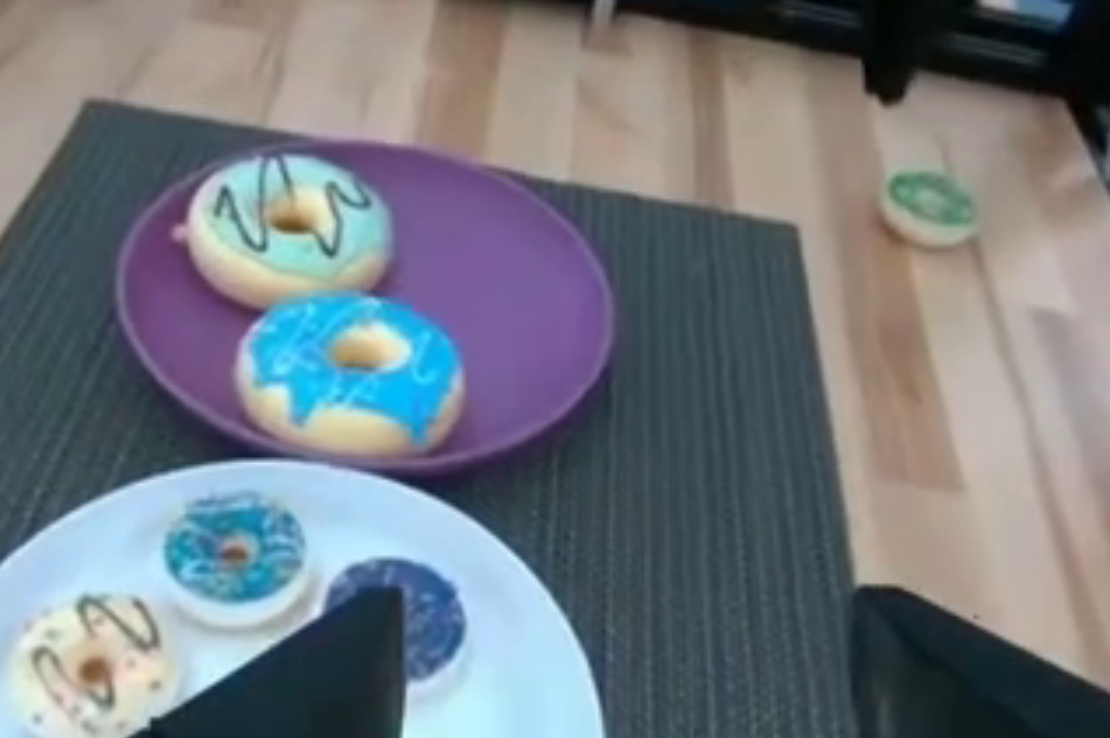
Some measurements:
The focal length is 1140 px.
Which way should I push the blue donut @ (435, 624) to get it farther from the blue-iced donut @ (232, 554): left or right, from the camera's view?
(a) right
(b) left
(a) right
If the picture were mirrored horizontally, on which side of the blue donut @ (435, 624) would the blue-iced donut @ (232, 554) show up, left or right?
(a) right
(b) left
(a) right
